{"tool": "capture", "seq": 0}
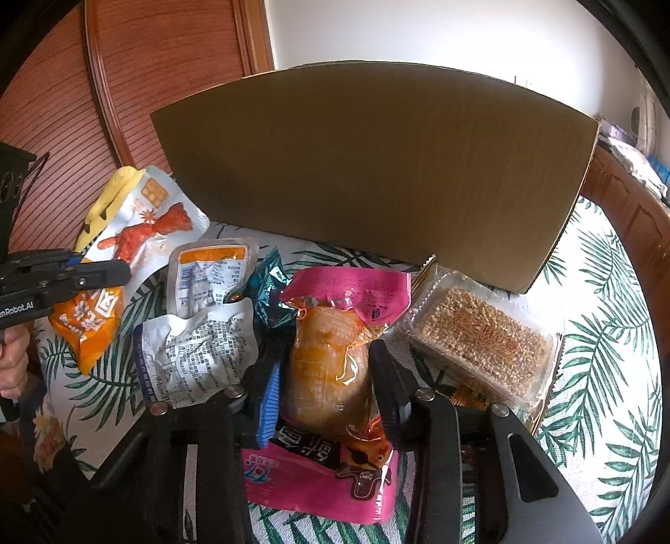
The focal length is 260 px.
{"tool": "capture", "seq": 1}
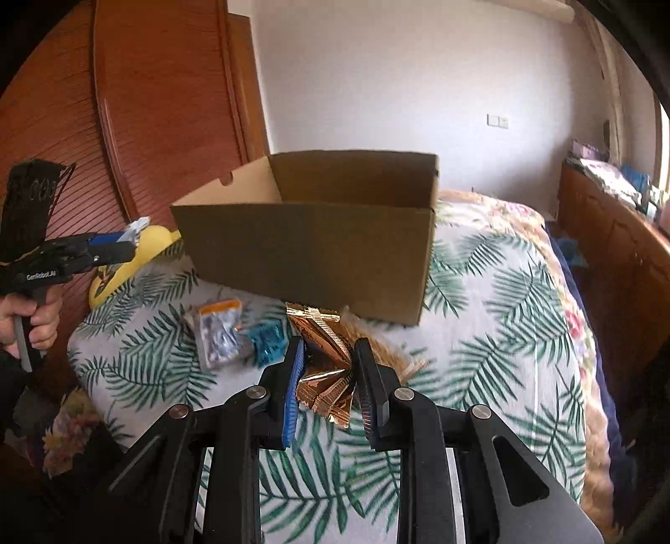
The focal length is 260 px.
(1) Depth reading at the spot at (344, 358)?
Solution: approximately 11.2 cm
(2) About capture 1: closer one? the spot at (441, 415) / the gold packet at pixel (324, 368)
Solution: the spot at (441, 415)
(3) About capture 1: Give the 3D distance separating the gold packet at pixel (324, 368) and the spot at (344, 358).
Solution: approximately 1.0 cm
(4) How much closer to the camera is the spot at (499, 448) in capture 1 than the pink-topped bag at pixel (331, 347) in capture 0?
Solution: 4.8 cm
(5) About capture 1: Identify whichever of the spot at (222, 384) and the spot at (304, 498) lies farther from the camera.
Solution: the spot at (222, 384)
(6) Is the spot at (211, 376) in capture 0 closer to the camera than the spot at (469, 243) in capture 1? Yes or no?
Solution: yes
